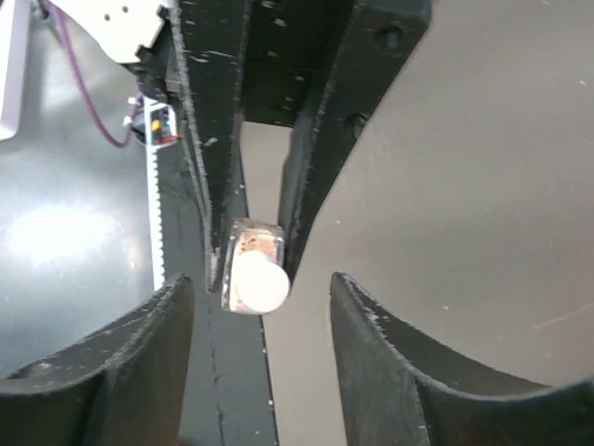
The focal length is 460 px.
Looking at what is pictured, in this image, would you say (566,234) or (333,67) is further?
(566,234)

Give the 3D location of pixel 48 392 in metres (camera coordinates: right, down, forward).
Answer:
(-0.030, 0.021, 0.055)

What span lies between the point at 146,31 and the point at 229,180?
356 mm

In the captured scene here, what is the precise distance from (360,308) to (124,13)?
42.9cm

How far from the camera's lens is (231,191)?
6.50 inches

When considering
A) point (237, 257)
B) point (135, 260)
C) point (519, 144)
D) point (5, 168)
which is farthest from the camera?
point (5, 168)

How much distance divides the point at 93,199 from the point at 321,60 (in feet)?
1.754

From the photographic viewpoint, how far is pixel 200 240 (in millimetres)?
550

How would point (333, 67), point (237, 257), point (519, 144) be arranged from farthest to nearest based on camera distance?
point (519, 144) → point (237, 257) → point (333, 67)

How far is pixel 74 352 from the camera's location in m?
0.083

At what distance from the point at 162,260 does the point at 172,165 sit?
12.4cm

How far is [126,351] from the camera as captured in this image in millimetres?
84

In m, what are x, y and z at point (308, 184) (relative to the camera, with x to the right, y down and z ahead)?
(0.004, -0.014, 0.163)

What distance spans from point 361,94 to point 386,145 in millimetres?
391

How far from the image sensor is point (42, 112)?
2.214 feet

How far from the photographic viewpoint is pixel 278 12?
13.7 centimetres

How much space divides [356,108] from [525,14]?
0.478 meters

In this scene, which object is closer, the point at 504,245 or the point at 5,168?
the point at 504,245

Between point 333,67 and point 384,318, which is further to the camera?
point 333,67

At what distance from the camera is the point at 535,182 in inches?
18.54

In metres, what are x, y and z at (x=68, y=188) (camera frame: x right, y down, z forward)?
(-0.319, -0.048, 0.626)

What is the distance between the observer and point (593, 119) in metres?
0.472

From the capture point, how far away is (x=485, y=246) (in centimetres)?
46.9
